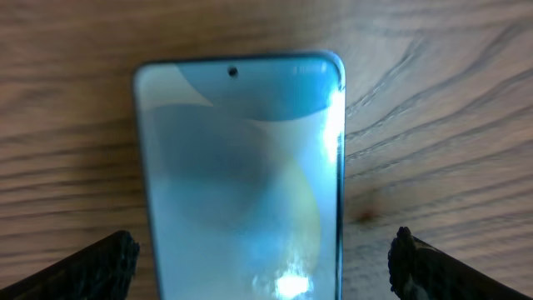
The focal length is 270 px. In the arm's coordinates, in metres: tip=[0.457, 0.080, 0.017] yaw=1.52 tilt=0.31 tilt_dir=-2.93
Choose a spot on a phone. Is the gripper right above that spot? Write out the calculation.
Phone: at (241, 115)
Spot straight below the gripper: (265, 241)
Gap right in the picture ≈ -0.008 m
Gap up in the picture ≈ 0.046 m
Picture right, in the arm's axes = (cos(yaw), sin(yaw)) = (cos(1.52), sin(1.52)) = (0.051, 0.999)
Picture up, in the arm's axes = (-sin(yaw), cos(yaw)) = (-0.999, 0.051)
Move = gap right × picture right + gap up × picture up = -0.008 × (0.051, 0.999) + 0.046 × (-0.999, 0.051) = (-0.046, -0.006) m
Target = tip + move = (0.457, 0.080) + (-0.046, -0.006) = (0.411, 0.074) m
Length of the move = √((-0.046)² + (-0.006)²) = 0.046 m
Lined up (within 0.02 m)? 0.046 ≥ 0.02, so no
